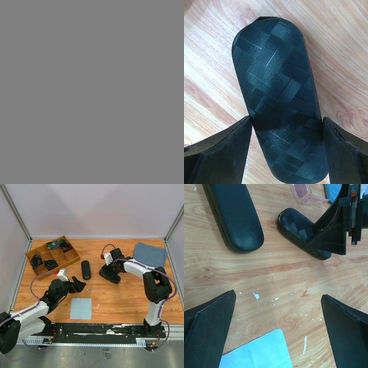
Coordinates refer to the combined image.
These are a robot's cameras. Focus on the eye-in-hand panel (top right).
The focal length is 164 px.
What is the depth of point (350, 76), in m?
0.156
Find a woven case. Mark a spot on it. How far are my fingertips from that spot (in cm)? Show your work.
Where the fingertips would meet: pixel (287, 121), depth ≈ 14.9 cm
Woven case: pixel (277, 84), depth ≈ 12.2 cm
Ahead = object depth - fingertip depth = 12.2 - 14.9 = -2.7 cm
Right of the fingertips ≈ -0.6 cm
Down from the fingertips ≈ -3.1 cm
Straight-line distance = sqrt(ahead^2 + right^2 + down^2) = sqrt((-2.7)^2 + (-0.6)^2 + (-3.1)^2) = 4.2 cm
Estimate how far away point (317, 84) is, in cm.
16.0
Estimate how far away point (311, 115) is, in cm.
13.1
